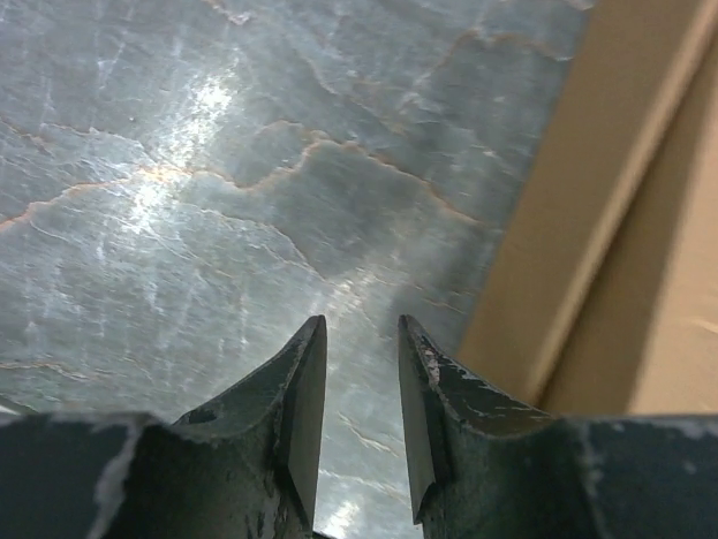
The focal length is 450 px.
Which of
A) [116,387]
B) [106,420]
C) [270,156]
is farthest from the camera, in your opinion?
[116,387]

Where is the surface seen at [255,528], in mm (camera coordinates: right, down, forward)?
(-15, 37, 64)

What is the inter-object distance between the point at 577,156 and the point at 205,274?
6.16 inches

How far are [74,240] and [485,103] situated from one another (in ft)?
0.571

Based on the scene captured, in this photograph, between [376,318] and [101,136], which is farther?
[376,318]

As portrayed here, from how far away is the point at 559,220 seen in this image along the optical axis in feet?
0.563

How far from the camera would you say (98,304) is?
0.187m

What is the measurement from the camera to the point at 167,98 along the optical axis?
16.6 cm

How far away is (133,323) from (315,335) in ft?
0.348

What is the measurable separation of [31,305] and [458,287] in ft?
0.596

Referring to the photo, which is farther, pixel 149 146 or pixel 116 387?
pixel 116 387

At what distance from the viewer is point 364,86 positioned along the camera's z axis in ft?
0.574

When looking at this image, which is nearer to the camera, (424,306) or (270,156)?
(270,156)

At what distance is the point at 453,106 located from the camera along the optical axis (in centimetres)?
18.2

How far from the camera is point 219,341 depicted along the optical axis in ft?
0.656

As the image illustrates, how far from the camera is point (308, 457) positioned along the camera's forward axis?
101 mm

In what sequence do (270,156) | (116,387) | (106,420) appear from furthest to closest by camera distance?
(116,387)
(270,156)
(106,420)

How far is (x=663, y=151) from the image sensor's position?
0.143 meters

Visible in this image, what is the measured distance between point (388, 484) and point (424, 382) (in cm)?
17.5

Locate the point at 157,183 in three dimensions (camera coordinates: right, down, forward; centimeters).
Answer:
(-7.9, -3.3, 17.5)

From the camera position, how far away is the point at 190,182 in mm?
177

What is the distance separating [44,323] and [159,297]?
48 mm

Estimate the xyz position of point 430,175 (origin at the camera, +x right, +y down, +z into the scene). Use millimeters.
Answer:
(30, -40, 190)
